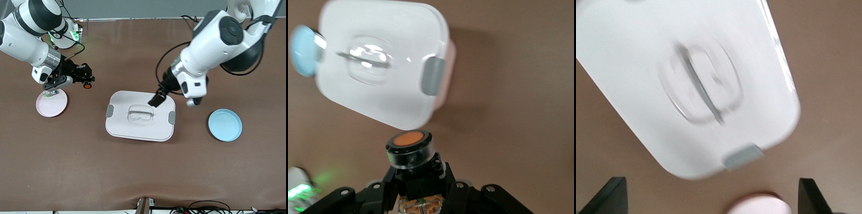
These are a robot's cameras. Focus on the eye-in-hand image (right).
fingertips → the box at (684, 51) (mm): 232
